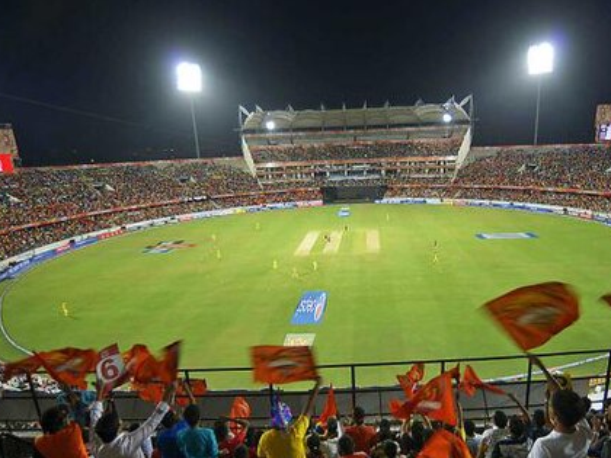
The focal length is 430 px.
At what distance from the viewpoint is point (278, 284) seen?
29373 millimetres

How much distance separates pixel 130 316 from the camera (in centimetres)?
2576

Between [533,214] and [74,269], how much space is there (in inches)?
1947

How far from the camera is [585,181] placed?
54541mm

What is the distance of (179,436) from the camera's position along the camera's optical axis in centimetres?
501

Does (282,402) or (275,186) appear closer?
(282,402)

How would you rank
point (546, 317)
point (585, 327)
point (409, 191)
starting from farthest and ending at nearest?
point (409, 191) → point (585, 327) → point (546, 317)

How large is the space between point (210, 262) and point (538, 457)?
34272 millimetres

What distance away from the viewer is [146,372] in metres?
7.49

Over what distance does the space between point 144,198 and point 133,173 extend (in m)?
9.65

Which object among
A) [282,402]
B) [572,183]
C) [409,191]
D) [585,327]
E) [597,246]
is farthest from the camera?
[409,191]

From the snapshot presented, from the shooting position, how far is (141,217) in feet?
197

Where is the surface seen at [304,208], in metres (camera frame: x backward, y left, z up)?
(-66.96, -0.03, 3.18)

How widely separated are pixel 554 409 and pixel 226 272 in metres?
30.8

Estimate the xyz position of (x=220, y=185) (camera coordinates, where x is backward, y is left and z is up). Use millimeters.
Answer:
(-73284, 14040, 7314)

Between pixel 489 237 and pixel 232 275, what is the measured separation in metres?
23.9

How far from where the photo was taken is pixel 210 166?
258ft

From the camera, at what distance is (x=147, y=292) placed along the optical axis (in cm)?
2968

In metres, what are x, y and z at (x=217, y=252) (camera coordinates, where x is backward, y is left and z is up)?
(-39.62, 7.85, -2.11)

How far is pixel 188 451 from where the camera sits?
494cm

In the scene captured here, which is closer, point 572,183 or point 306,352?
point 306,352

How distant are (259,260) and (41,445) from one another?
31.4m

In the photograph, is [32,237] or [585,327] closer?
[585,327]
